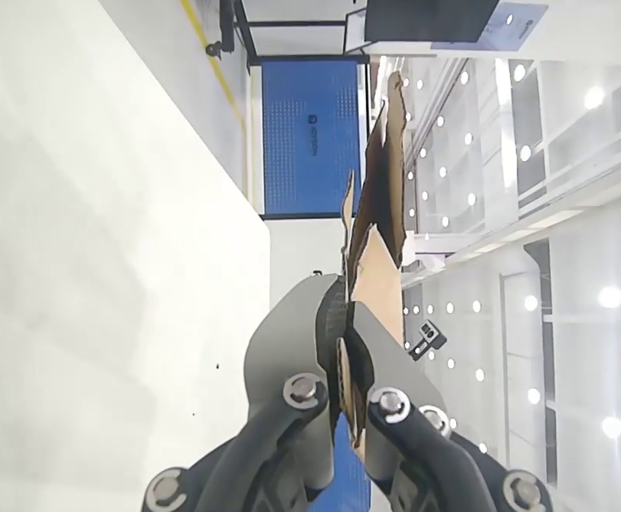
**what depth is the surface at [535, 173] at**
I'd say 4.823 m.

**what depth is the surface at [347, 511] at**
I'd say 3.028 m.

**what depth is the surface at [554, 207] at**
I'd say 4.271 m.

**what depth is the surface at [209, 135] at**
I'd say 2.521 m.

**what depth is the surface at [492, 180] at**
I'd say 5.262 m.

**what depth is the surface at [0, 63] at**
I'd say 0.177 m.

